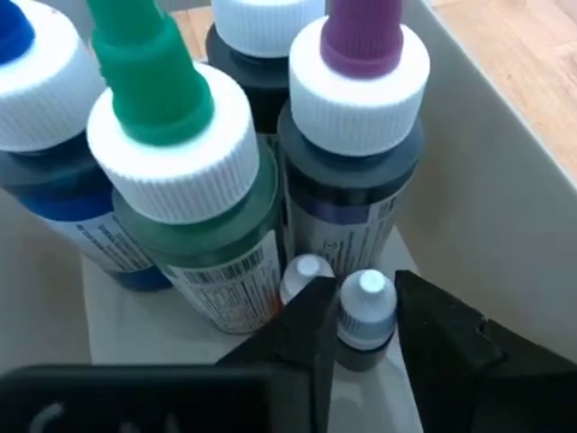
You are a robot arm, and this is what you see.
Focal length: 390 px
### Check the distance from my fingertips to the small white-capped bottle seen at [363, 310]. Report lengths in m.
Roughly 0.014 m

